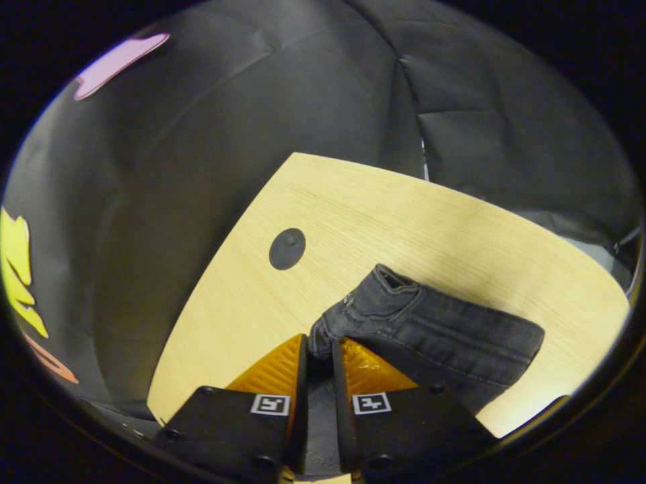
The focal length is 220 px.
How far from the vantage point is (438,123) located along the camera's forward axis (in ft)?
1.590

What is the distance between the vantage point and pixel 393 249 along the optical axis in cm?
19.2

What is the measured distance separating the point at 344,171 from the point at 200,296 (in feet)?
1.155

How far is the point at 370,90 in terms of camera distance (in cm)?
35.6

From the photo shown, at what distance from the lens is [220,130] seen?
270mm

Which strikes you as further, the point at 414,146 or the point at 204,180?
the point at 414,146

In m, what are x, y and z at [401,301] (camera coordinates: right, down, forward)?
(0.055, 0.047, 0.139)

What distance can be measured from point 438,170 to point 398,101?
35.1 cm

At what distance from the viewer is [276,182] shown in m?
0.351

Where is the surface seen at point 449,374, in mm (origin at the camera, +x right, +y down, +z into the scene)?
(79, 92, 91)

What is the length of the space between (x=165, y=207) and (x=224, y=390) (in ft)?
1.096

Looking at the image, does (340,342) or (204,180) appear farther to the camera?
(204,180)

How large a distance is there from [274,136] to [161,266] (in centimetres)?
34.2

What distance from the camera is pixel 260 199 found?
0.352 metres

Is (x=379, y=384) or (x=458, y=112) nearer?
(x=379, y=384)

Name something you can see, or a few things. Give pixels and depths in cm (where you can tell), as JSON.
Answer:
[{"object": "table", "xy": [424, 222]}, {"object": "jeans", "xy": [445, 336], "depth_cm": 11.0}]

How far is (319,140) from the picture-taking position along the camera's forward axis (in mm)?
392

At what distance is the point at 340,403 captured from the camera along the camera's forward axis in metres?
0.062
